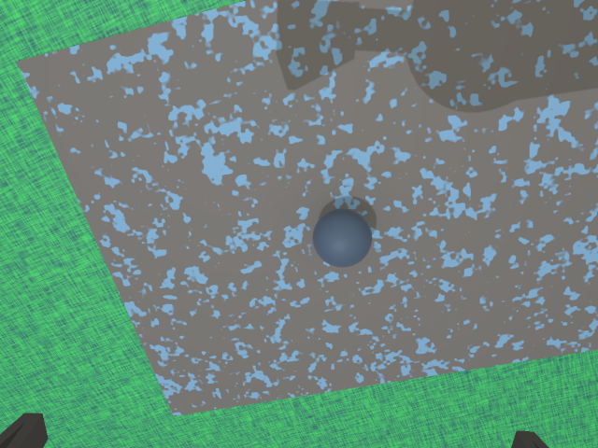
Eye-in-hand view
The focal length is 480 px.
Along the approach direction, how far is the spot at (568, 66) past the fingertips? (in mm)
Approx. 228 mm.
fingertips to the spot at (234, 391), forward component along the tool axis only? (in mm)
Approx. 235 mm.
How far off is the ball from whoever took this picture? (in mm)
Approx. 302 mm.
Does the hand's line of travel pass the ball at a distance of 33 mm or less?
No.
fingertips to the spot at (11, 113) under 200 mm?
No.
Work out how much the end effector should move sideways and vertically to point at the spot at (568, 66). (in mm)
Right 168 mm, up 56 mm.
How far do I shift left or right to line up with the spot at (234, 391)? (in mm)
Left 51 mm.
